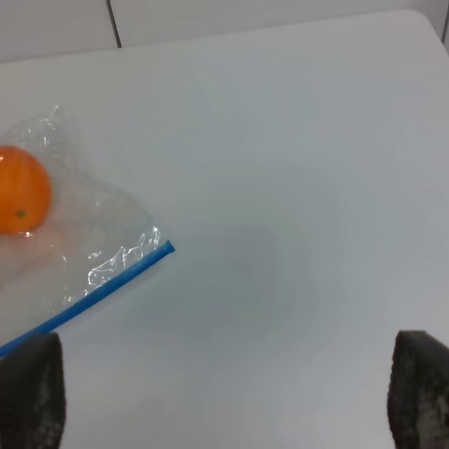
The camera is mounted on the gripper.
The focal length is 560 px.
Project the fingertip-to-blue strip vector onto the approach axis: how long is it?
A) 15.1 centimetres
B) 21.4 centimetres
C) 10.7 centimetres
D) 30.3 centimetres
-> D
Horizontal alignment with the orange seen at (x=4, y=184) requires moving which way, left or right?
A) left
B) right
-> A
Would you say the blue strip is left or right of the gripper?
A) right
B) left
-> B
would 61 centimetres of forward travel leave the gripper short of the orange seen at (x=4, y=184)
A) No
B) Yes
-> A
